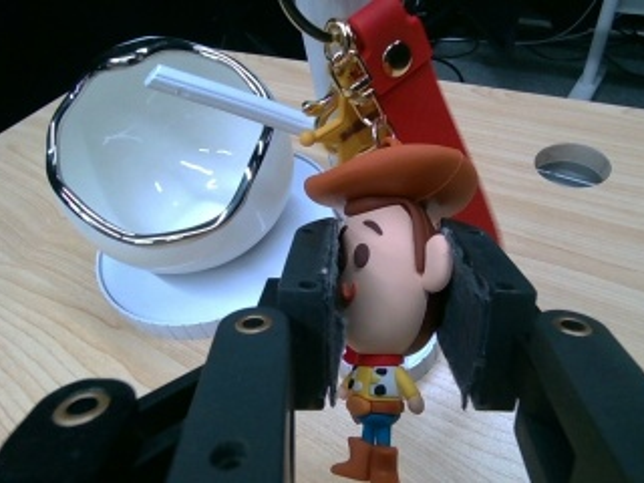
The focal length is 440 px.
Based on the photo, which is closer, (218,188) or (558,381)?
(558,381)

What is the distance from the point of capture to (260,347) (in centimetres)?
6.6

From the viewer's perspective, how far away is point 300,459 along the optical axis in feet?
0.668

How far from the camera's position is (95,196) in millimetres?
260

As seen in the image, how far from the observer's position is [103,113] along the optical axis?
263mm

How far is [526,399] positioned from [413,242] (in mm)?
36

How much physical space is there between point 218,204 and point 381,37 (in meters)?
0.219

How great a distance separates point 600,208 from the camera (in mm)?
268

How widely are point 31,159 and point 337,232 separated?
0.462m

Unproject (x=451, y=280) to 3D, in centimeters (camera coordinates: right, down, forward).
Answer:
(2.6, 0.8, 8.7)

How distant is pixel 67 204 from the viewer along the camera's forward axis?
230 mm

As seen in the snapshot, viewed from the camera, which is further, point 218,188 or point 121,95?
point 218,188

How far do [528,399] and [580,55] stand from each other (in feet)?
6.215

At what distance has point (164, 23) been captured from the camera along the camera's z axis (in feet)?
4.021

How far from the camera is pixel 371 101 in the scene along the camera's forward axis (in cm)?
10.4

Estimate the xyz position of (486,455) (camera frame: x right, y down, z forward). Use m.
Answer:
(0.073, 0.095, 0.188)

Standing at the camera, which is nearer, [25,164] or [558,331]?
[558,331]

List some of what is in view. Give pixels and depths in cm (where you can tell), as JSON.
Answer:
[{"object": "keychain", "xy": [383, 302], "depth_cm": 8.5}, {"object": "red strap", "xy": [409, 91]}, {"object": "thin white peg", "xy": [228, 95], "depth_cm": 12.6}]
